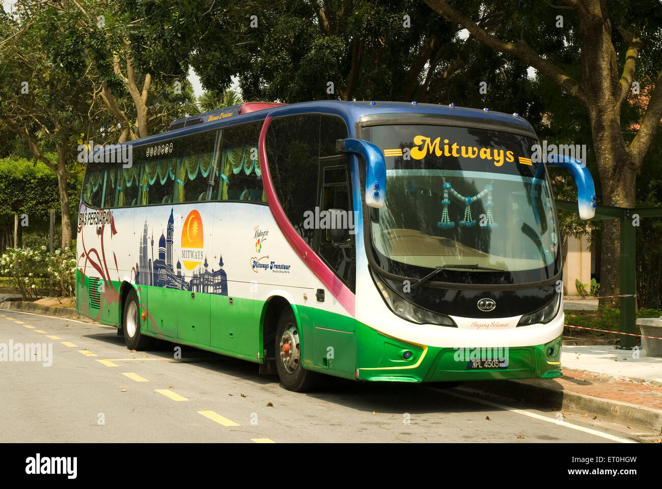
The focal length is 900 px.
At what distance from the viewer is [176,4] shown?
18562 mm

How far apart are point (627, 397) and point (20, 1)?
18785 mm

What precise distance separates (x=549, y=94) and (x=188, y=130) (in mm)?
10519

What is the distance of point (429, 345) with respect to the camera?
895 cm

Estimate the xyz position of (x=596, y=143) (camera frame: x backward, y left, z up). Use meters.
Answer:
(-16.47, -4.85, 1.85)

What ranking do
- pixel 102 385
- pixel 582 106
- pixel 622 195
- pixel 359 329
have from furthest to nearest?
pixel 582 106 → pixel 622 195 → pixel 102 385 → pixel 359 329

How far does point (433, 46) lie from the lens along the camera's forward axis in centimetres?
2103

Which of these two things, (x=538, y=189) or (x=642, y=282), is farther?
(x=642, y=282)

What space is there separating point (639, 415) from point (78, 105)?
86.5 ft

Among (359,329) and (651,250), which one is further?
(651,250)

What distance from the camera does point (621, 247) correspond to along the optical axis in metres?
14.3

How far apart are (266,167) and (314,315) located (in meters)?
2.14

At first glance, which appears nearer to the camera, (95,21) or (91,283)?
(91,283)

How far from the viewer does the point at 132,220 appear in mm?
15180

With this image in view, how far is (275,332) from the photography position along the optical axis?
11.1m

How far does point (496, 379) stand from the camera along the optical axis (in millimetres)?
9336

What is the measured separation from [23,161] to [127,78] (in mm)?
31054

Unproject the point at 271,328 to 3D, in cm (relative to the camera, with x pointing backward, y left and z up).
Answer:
(-1113, 73, -104)

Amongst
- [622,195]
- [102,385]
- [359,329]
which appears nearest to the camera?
[359,329]

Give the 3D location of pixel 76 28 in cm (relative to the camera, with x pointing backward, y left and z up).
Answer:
(-2072, 585, 496)

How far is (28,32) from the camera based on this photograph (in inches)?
945

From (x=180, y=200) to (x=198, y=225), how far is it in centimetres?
86

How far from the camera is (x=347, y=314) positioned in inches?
366
